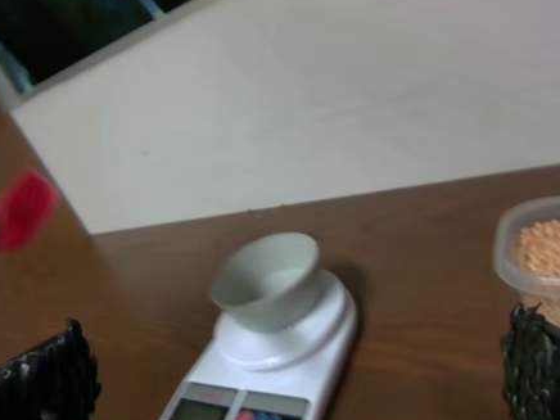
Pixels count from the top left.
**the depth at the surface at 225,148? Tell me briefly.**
76.5 centimeters from the camera.

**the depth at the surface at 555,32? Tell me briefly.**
46.7 centimeters from the camera.

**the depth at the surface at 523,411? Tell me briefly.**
8.1 centimeters from the camera.

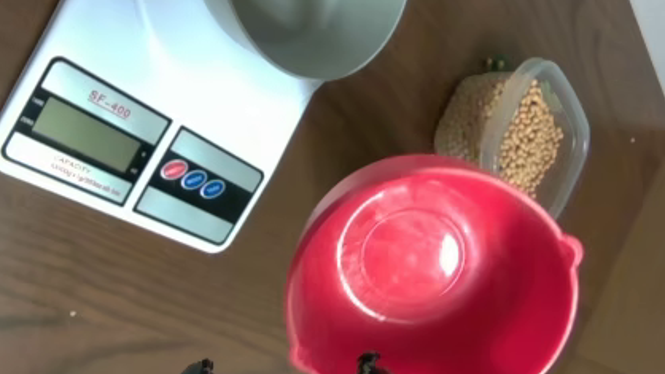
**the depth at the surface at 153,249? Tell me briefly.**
31.3 centimeters from the camera.

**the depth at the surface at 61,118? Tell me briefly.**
24.3 centimeters from the camera.

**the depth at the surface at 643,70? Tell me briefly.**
76.4 centimeters from the camera.

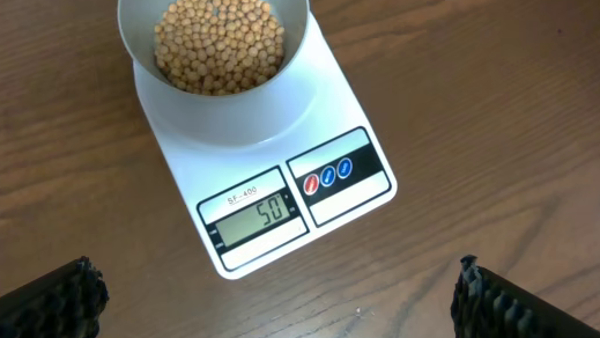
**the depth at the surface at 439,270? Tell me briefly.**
30.9 centimeters from the camera.

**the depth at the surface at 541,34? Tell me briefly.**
35.7 centimeters from the camera.

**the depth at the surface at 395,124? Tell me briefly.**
32.3 centimeters from the camera.

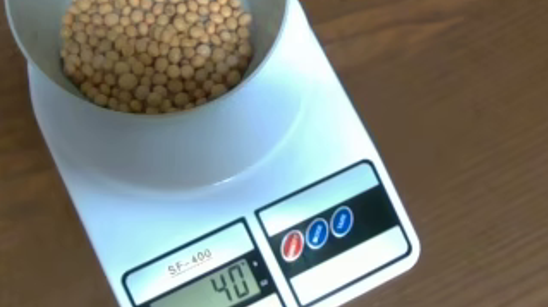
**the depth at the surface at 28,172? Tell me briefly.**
29.5 centimeters from the camera.

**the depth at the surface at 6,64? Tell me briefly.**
31.0 centimeters from the camera.

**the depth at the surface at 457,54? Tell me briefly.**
34.7 centimeters from the camera.

